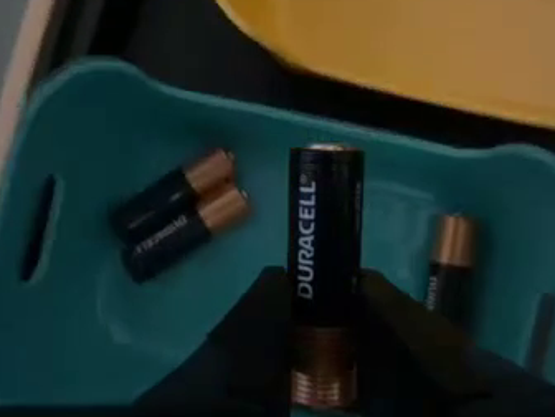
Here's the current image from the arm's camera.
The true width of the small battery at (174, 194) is 15mm.
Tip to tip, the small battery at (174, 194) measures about 49mm.
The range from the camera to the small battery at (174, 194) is 187mm.
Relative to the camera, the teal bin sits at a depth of 186mm.
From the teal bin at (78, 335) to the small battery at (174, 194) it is 59mm.
